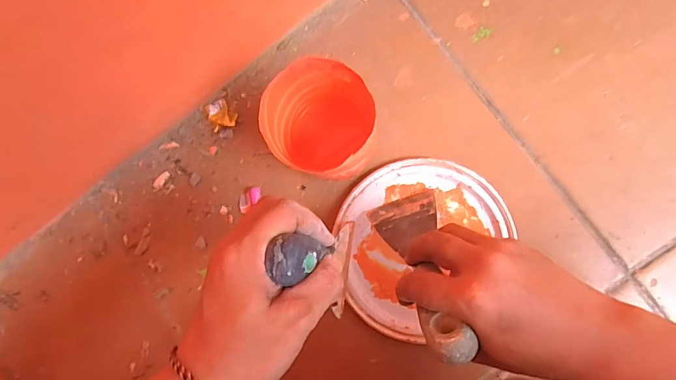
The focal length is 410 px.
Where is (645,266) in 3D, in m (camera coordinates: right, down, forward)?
(0.296, 0.074, 0.399)

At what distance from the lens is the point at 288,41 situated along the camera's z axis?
0.451m

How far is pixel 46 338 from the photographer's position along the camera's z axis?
46.5cm

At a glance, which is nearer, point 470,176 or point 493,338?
point 493,338

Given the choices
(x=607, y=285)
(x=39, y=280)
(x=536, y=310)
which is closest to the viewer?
(x=536, y=310)

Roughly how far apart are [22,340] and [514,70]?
2.011 ft

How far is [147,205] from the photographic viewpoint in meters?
0.458

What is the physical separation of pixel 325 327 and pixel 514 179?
243mm

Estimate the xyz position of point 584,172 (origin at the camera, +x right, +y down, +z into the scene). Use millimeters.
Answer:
(242, -17, 407)

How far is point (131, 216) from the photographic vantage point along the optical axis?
1.506 ft

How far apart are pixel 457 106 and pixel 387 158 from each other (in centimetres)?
8.9

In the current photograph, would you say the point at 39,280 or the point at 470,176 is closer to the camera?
the point at 470,176

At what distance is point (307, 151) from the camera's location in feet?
1.373

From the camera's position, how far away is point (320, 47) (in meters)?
0.449

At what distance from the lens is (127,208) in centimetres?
46.0

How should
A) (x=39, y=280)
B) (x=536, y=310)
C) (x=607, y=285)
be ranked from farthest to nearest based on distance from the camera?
1. (x=39, y=280)
2. (x=607, y=285)
3. (x=536, y=310)

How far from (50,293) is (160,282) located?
13.1 centimetres

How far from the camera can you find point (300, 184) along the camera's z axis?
0.442 meters

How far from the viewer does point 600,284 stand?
1.314ft

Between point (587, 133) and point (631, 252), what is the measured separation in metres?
0.122

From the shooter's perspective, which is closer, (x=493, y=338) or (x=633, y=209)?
(x=493, y=338)

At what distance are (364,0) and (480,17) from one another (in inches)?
4.83

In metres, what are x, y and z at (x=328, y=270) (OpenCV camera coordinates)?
(-0.005, 0.046, 0.238)
